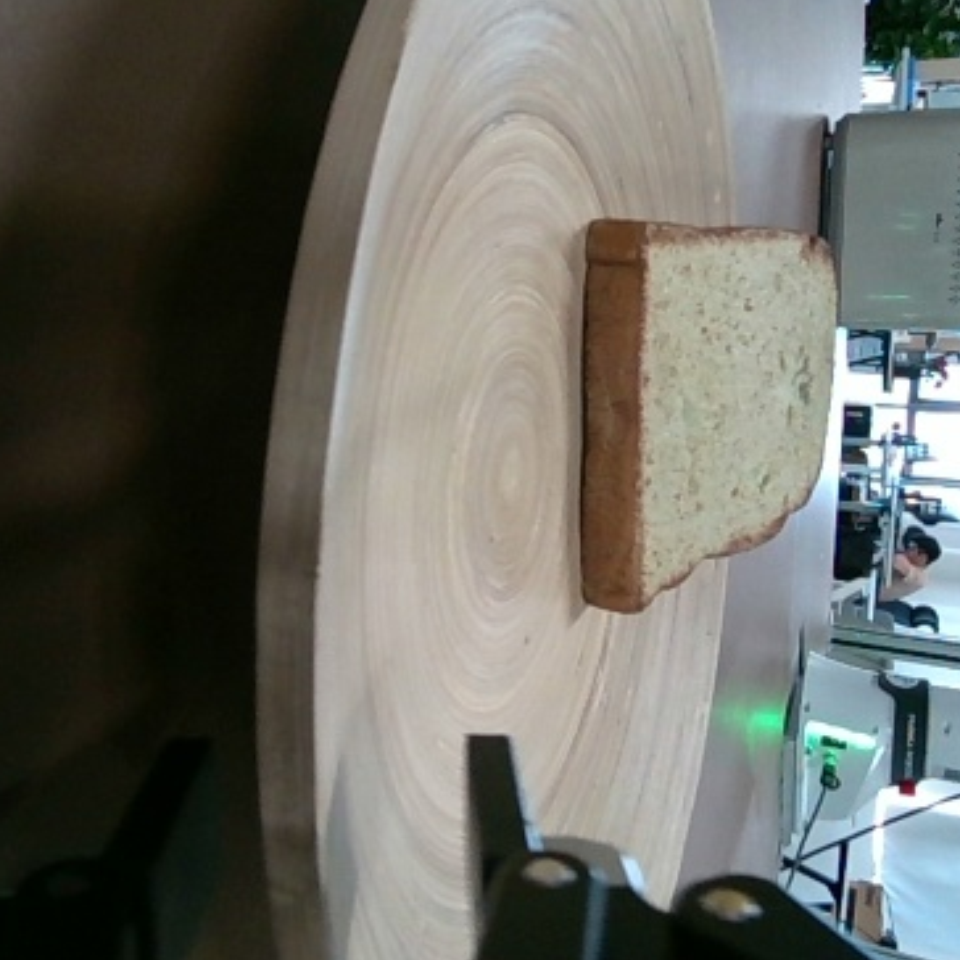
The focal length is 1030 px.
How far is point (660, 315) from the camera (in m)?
0.297
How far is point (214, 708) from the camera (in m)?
0.175
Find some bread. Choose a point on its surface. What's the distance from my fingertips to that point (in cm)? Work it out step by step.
Where the fingertips would meet: pixel (342, 793), depth ≈ 16.4 cm
Bread: pixel (710, 323), depth ≈ 31.9 cm
Ahead = object depth − fingertip depth = 31.9 − 16.4 = 15.5 cm
Right of the fingertips ≈ 10.5 cm
Down from the fingertips ≈ -8.8 cm
Total distance = √(ahead² + right² + down²) = √(15.5² + 10.5² + (-8.8)²) = 20.7 cm
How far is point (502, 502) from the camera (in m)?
0.257
